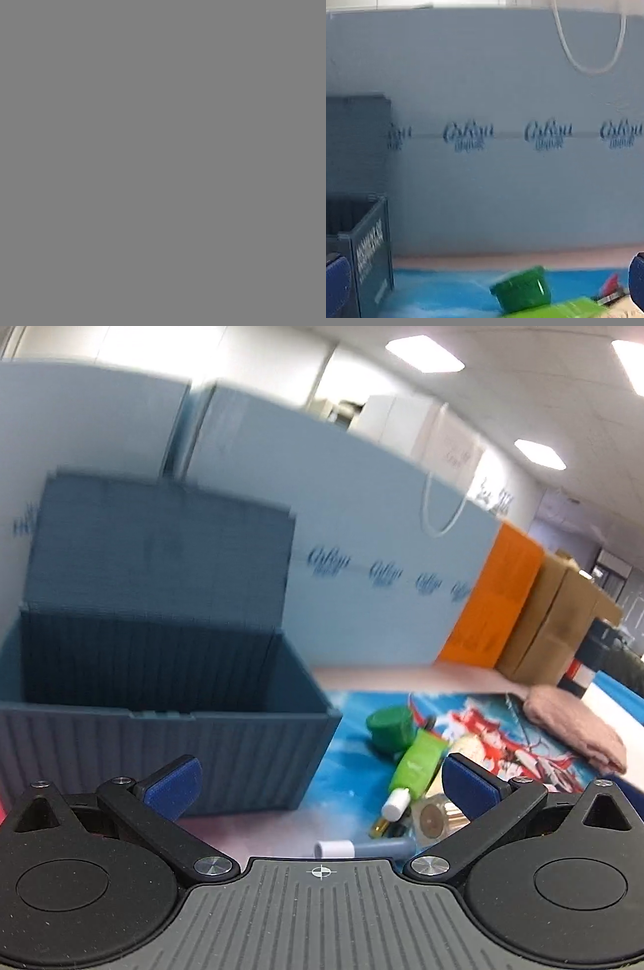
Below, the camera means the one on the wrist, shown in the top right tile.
### I'm wondering how far the spot at pixel (487,182) is from the spot at pixel (594,272). Measure in centimetres. Just the number.
14.9

### What distance separates the spot at pixel (563,106) from the camera in centimetres? Just the number.
45.8

### How much farther into the scene does the spot at pixel (424,157) lie than the spot at pixel (371,307) in centimetres? Just the number.
13.3

### I'd like the distance from the camera to the spot at pixel (492,96). Measure in centimetres. Just the number.
45.0

